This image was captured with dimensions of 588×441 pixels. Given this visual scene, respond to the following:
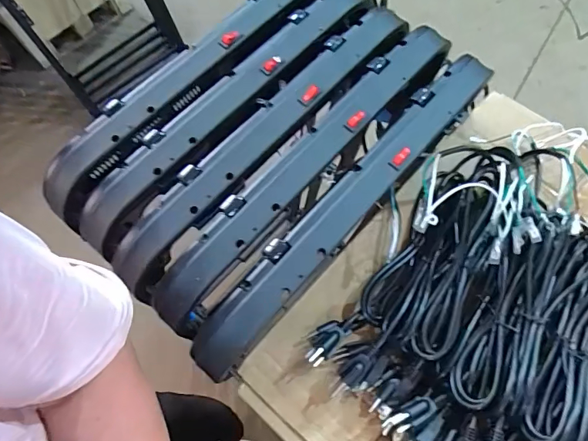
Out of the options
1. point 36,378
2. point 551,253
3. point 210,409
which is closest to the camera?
point 36,378

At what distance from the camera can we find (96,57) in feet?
6.74

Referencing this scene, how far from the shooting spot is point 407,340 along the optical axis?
46.8 centimetres

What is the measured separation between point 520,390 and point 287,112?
14.89 inches

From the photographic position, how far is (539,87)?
5.725ft

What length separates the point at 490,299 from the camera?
49.5 centimetres

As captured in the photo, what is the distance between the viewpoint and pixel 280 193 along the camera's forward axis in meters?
0.44

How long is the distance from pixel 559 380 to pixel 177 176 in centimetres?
44.5

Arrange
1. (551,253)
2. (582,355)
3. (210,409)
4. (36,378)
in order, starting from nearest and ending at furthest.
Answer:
(36,378), (582,355), (551,253), (210,409)

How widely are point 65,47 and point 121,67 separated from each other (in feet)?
1.10

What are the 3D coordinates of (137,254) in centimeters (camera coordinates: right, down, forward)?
(-15.8, 3.4, 44.2)

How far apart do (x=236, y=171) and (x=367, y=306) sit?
22.7cm

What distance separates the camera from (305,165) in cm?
44.8

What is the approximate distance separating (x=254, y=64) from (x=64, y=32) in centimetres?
189.5

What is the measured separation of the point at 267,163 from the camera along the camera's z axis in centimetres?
45.3

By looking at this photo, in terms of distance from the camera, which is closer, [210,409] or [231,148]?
[231,148]

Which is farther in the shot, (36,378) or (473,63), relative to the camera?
(473,63)

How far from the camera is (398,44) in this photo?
50.6cm

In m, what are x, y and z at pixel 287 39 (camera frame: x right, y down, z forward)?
(-0.007, -0.218, 0.522)

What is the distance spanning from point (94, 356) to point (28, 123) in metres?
1.97

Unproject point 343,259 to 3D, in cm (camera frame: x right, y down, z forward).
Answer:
(6.3, 5.0, 55.0)

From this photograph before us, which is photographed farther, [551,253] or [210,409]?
[210,409]

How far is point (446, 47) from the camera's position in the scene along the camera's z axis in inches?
20.70
